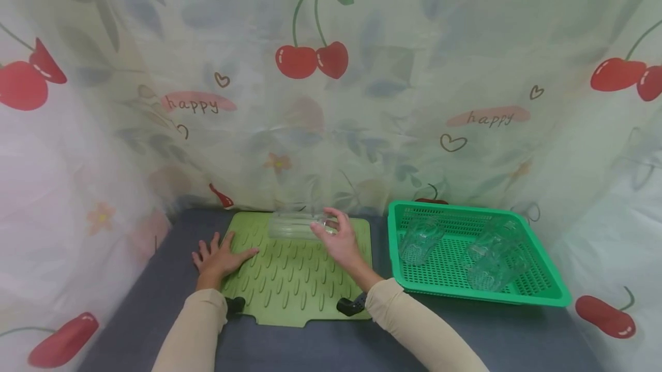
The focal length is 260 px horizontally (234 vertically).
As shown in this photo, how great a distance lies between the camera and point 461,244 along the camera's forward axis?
684 millimetres

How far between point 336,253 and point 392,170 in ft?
0.966

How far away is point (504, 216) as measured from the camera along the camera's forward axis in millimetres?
679

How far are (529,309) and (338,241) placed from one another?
490 millimetres

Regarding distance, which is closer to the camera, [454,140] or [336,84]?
[336,84]

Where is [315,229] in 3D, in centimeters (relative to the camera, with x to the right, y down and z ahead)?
(-3.0, 10.0, 52.8)

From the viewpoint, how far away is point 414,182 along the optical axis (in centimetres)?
69.1

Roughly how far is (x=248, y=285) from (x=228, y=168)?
0.324 metres

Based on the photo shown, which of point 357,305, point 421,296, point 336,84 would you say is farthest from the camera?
point 421,296

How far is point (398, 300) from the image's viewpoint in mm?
431

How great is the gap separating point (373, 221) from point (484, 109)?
1.487 ft

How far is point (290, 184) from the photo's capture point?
27.88 inches

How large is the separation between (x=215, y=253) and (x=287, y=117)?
40.7 cm

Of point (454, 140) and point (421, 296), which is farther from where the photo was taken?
point (421, 296)

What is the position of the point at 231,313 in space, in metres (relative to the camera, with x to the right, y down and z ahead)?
(-0.208, 0.300, 0.543)

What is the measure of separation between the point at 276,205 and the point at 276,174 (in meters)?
0.142

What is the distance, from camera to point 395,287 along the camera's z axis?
45.3 cm

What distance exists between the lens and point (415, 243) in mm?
645

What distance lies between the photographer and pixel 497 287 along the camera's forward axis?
597mm

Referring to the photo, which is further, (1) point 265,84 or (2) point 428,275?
(2) point 428,275

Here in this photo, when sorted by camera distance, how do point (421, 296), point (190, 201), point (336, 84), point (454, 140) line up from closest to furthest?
point (336, 84) < point (454, 140) < point (421, 296) < point (190, 201)

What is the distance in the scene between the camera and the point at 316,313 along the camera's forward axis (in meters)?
0.562

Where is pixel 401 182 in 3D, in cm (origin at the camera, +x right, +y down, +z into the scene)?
(19.2, -1.0, 69.4)
